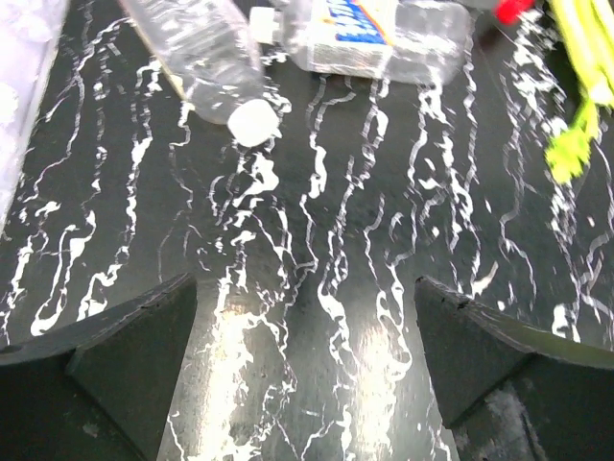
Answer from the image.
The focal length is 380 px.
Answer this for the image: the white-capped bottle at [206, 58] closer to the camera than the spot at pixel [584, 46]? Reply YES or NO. YES.
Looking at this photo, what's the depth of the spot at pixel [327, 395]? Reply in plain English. Measured from the camera, the spot at pixel [327, 395] is 32.9 cm away.
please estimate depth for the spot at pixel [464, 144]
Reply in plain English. From the viewpoint of this photo, the spot at pixel [464, 144] is 37.4 cm away.
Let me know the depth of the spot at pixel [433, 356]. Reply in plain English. In this image, the depth of the spot at pixel [433, 356] is roughly 12.5 cm.
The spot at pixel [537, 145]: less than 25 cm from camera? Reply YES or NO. NO.
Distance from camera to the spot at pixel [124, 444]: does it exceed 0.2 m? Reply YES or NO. NO.
